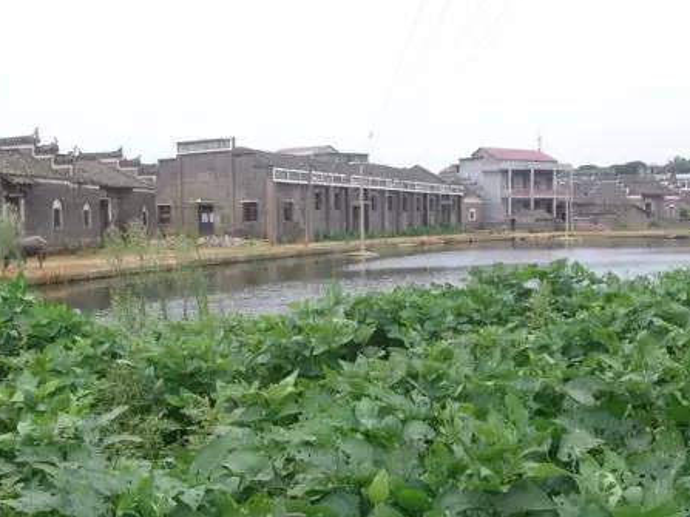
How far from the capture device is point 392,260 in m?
39.0

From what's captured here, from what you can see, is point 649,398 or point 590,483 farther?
point 649,398

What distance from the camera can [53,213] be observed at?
35298 mm

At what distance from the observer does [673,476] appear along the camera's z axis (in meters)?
2.05

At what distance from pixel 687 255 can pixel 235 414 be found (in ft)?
127

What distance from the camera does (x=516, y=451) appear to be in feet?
7.21

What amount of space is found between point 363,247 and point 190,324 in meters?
40.3

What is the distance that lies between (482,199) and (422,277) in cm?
4481

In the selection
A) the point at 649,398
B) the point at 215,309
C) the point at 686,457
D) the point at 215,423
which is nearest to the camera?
the point at 686,457

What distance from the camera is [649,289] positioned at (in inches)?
277

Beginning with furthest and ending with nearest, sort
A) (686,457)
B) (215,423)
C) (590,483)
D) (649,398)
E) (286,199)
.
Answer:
(286,199) > (215,423) > (649,398) > (686,457) > (590,483)

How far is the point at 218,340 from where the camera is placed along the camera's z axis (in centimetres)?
497

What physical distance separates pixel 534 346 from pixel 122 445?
202 centimetres

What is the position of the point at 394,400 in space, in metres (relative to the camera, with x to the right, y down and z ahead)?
(0.16, 0.46, 2.90)

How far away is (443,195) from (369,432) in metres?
65.9

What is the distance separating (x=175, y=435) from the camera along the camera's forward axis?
13.3ft

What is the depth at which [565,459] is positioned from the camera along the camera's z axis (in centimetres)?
238

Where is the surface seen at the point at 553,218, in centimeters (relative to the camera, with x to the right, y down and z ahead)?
(1628, -312, 7002)

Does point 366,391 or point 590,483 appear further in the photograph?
point 366,391

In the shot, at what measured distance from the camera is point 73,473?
2464 millimetres

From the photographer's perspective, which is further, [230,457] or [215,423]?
[215,423]

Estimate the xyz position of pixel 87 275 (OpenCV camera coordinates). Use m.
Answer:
(-7.75, 0.52, 27.04)

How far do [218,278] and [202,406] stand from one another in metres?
25.6
